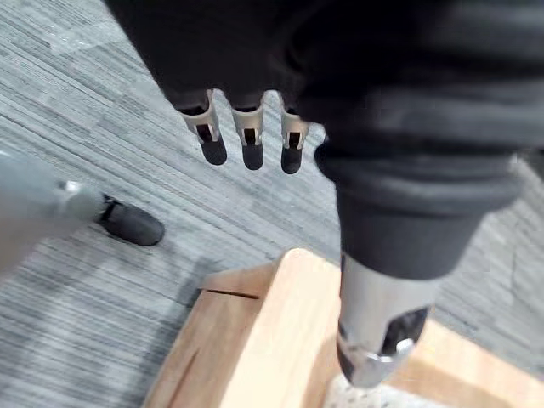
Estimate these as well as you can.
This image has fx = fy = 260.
Ranking the spot at pixel 38,48 and the spot at pixel 365,277 by depth, the farther comes out as the spot at pixel 38,48.
The distance between the lens and the spot at pixel 15,371 is 42 cm.
The Euclidean distance from the spot at pixel 55,124 to the spot at pixel 15,371 measures 45 cm.
The distance from the camera to the spot at pixel 188,175 comes out to 59 cm.
Relative to the camera, the spot at pixel 55,124 sits at a depth of 51 cm.
Measured from the camera, the spot at pixel 199,228 is 58 cm away.
The distance from the camera to the spot at pixel 46,313 comes out to 45 cm.
